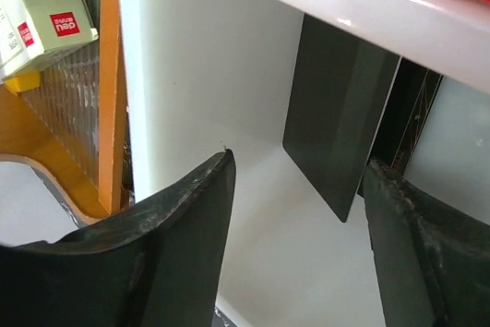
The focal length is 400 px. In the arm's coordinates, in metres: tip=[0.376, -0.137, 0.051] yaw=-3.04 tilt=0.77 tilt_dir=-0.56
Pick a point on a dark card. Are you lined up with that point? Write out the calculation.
Dark card: at (339, 122)
Where the gripper would land if it went straight down: (330, 141)
Offset right in the picture: about 0.003 m
Offset up in the picture: about 0.009 m
Picture right, in the arm's axes = (cos(yaw), sin(yaw)) = (cos(-3.04), sin(-3.04)) = (-0.995, -0.101)
Picture up, in the arm's axes = (-sin(yaw), cos(yaw)) = (0.101, -0.995)
Move = offset right * picture right + offset up * picture up = 0.003 * (-0.995, -0.101) + 0.009 * (0.101, -0.995) = (-0.002, -0.009) m
New position = tip + move = (0.376, -0.137) + (-0.002, -0.009) = (0.374, -0.146) m
Length of the move = sqrt((-0.002)^2 + (-0.009)^2) = 0.009 m
Lined up (within 0.02 m)? 0.009 < 0.02, so yes
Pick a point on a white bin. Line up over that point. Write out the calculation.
White bin: at (196, 76)
Where the gripper would land if it went straight down: (330, 141)
Offset right in the picture: about -0.019 m
Offset up in the picture: about 0.037 m
Picture right, in the arm's axes = (cos(yaw), sin(yaw)) = (cos(-3.04), sin(-3.04)) = (-0.995, -0.101)
Picture up, in the arm's axes = (-sin(yaw), cos(yaw)) = (0.101, -0.995)
Move = offset right * picture right + offset up * picture up = -0.019 * (-0.995, -0.101) + 0.037 * (0.101, -0.995) = (0.023, -0.035) m
New position = tip + move = (0.376, -0.137) + (0.023, -0.035) = (0.399, -0.172) m
Length of the move = sqrt(0.023^2 + (-0.035)^2) = 0.042 m
Already lined up (within 0.02 m)? 0.042 >= 0.02, so no
